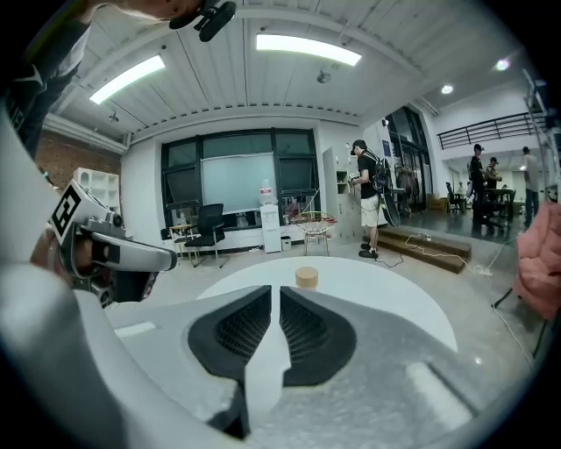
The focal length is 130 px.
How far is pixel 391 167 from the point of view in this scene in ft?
9.552

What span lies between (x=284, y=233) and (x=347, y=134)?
9.167 ft

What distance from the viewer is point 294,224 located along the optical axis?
2.700 m

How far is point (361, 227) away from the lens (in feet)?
7.894

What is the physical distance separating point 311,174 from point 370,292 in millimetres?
3020

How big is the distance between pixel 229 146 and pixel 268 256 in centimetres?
255.2

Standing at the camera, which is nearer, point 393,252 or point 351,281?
point 351,281

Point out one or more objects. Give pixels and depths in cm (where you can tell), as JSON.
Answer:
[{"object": "container", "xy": [306, 278]}, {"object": "person", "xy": [368, 203], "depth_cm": 166.6}]

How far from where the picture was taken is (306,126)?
2.697m

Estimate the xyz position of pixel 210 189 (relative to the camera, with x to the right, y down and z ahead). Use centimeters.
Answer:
(-148.5, -69.7, 270.4)

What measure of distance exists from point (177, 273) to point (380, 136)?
560.3 cm

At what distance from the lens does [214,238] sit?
179.5 cm

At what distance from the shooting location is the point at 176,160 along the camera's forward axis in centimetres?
253.3

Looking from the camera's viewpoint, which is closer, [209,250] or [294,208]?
[209,250]

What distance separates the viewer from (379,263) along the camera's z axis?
1.494 m

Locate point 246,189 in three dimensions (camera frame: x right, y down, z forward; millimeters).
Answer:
(-687, -691, 2814)

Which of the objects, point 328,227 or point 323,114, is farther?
point 323,114

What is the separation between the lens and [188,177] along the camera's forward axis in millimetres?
2579
